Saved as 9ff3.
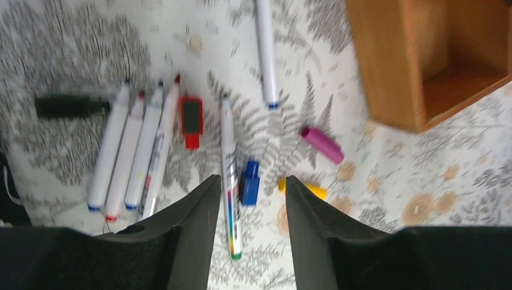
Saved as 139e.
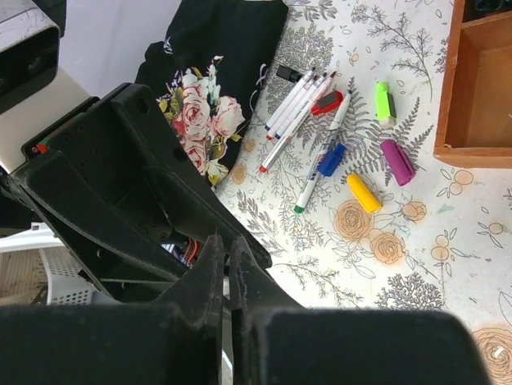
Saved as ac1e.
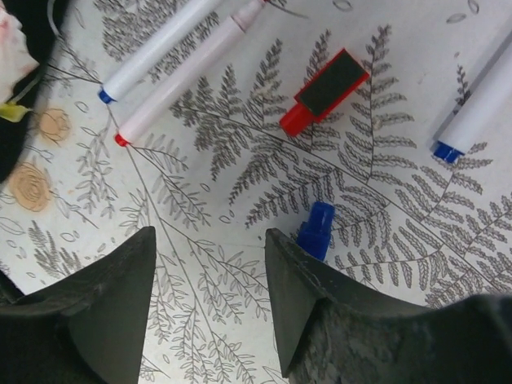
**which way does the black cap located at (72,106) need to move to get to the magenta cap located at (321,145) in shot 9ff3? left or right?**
Right

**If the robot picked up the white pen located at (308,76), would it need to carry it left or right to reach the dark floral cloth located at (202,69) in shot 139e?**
Left

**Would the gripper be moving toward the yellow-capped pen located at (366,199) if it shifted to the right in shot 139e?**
Yes

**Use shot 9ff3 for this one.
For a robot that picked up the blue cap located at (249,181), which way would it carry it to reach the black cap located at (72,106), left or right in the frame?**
Left

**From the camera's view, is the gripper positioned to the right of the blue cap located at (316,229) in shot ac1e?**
No

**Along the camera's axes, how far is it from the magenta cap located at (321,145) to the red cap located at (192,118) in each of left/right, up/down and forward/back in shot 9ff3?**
Left: 3.6 inches, up: 0.6 inches, back: 1.5 inches

